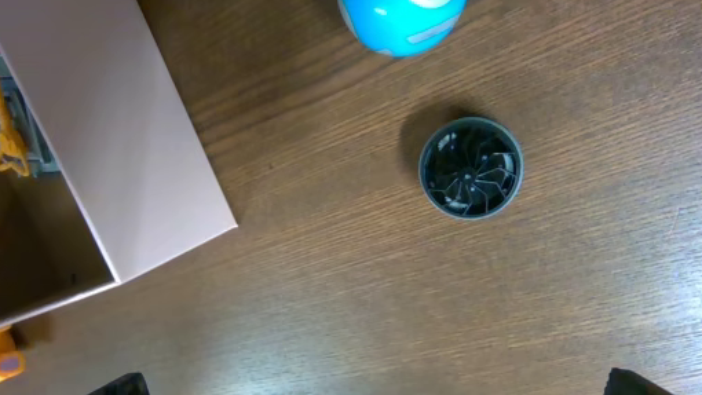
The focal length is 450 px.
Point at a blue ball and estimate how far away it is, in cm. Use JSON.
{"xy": [399, 19], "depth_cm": 19.2}
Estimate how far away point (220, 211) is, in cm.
30.4
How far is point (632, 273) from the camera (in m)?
0.246
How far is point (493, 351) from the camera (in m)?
0.284
